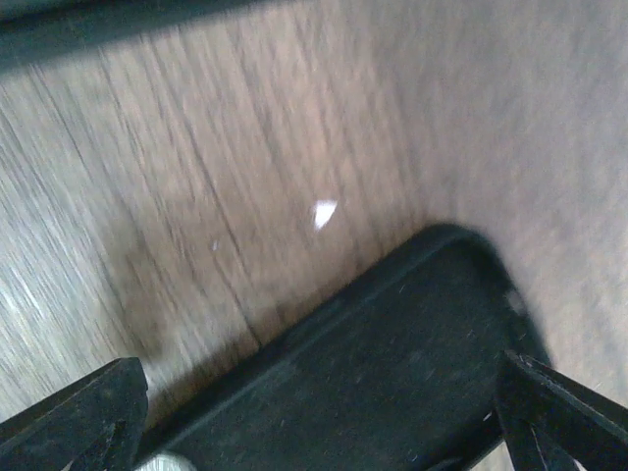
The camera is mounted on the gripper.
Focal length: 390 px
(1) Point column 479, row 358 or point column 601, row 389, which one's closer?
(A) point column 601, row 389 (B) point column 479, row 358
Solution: (B) point column 479, row 358
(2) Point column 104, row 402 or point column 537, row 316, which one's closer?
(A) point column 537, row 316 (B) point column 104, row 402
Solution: (B) point column 104, row 402
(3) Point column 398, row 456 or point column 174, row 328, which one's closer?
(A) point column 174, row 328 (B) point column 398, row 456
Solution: (A) point column 174, row 328
